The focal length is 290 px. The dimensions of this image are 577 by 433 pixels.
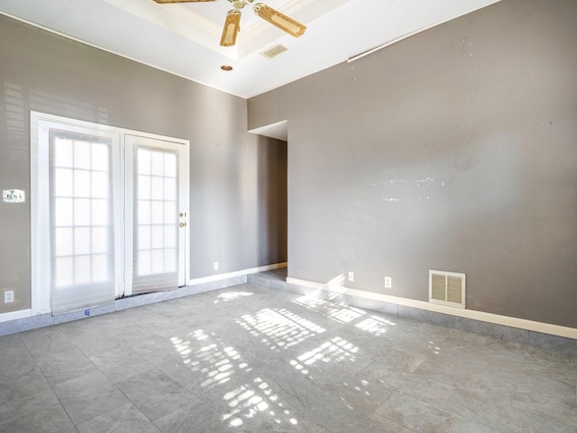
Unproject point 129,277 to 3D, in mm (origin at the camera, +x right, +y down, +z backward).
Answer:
(-2072, 806, -3920)

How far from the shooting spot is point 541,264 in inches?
97.3

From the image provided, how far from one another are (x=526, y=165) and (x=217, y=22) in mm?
3705

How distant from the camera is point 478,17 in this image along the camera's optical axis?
278 cm

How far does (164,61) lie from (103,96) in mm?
904

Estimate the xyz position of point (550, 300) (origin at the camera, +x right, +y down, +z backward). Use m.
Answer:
(2.27, 0.73, -2.44)

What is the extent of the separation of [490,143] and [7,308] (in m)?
5.07

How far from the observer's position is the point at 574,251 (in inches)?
91.9

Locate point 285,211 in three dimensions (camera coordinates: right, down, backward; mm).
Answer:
(-40, -92, -5996)

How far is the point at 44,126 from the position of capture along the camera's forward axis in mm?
3301

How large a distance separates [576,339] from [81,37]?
5778mm

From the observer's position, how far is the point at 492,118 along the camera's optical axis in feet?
8.89

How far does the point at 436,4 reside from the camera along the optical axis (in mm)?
2738

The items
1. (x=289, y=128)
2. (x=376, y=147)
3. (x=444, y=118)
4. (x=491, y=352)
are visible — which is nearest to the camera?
(x=491, y=352)

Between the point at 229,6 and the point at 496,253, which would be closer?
the point at 496,253

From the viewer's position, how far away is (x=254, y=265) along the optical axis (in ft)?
17.6

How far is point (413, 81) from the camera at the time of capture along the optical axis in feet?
10.6

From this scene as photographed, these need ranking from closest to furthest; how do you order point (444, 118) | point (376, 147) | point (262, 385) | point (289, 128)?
1. point (262, 385)
2. point (444, 118)
3. point (376, 147)
4. point (289, 128)

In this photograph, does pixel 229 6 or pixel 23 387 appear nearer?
pixel 23 387

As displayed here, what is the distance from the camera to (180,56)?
3878 millimetres

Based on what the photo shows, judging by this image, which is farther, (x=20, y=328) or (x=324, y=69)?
(x=324, y=69)

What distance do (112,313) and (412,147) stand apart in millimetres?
4063

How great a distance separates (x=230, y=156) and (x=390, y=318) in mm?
3552
